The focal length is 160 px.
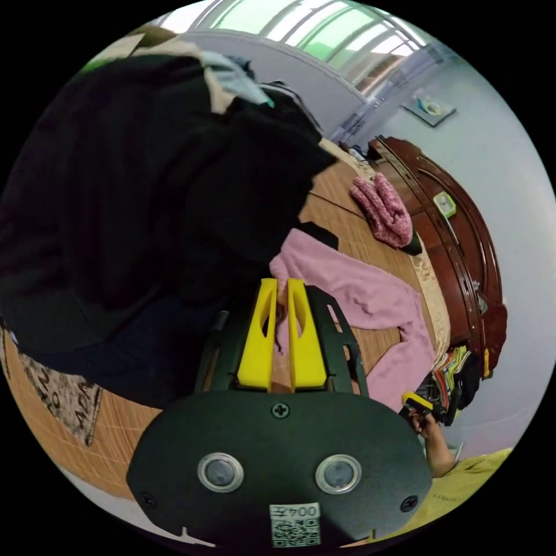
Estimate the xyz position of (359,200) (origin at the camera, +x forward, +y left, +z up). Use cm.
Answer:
(82.9, -48.0, 49.8)

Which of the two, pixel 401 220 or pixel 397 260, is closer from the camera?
pixel 401 220

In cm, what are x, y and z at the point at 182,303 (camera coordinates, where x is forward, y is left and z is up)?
(21.5, 14.4, -2.9)

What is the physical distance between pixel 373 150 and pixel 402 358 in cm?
274.7

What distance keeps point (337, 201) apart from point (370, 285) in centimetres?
45.1

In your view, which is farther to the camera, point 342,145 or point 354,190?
point 342,145

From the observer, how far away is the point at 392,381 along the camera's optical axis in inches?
18.79

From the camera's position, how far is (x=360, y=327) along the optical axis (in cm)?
49.1

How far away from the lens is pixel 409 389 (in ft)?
1.698

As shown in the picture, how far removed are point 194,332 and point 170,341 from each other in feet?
0.134

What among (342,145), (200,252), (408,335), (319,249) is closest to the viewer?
(200,252)

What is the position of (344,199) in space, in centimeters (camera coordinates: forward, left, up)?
(79.1, -36.2, 46.5)

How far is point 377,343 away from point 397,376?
0.651ft

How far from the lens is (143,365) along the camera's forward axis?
0.166 meters

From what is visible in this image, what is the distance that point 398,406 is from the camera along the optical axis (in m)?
0.449

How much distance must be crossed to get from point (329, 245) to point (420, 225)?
1.572 metres

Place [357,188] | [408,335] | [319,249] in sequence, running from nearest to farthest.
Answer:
[319,249] → [408,335] → [357,188]

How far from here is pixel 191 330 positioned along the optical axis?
22.2 cm

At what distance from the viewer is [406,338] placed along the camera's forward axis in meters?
0.606

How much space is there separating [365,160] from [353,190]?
5.222 ft

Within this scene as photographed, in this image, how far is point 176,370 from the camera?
20.0cm

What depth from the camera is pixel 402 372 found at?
1.727 ft

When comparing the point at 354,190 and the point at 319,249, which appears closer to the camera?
the point at 319,249
